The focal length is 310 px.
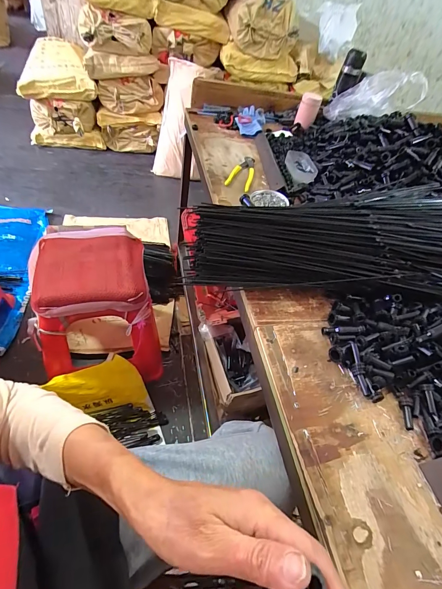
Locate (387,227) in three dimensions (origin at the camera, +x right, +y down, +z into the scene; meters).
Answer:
(0.292, -0.118, 0.548)

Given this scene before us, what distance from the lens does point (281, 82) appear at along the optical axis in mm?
1839

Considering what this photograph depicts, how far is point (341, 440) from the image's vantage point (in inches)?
15.77

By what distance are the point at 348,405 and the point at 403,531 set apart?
5.57 inches

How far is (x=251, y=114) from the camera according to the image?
1.00m

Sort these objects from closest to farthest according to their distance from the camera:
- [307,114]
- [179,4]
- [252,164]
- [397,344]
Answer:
[397,344]
[252,164]
[307,114]
[179,4]

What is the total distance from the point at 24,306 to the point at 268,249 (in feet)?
3.84

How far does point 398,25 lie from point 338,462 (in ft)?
9.24

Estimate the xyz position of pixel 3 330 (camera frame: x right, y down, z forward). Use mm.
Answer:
(-817, 135, 1173)

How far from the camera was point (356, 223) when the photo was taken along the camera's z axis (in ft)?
1.80

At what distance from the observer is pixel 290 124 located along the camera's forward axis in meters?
1.04

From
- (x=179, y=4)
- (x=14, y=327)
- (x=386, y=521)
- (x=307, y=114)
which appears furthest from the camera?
(x=179, y=4)

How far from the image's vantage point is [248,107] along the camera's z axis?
101.3cm

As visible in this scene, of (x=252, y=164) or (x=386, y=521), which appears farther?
(x=252, y=164)

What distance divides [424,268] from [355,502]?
15.10 inches

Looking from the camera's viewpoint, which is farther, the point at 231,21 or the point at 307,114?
the point at 231,21

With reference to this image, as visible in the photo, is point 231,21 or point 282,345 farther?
point 231,21

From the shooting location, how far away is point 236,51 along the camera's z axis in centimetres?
177.6

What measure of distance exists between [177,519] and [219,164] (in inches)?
31.37

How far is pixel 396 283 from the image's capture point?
20.40 inches

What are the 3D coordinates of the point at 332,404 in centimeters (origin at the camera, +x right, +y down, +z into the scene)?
(15.3, 15.2, 43.1)

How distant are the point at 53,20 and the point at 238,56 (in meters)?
1.34

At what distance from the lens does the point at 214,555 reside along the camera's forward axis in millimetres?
181
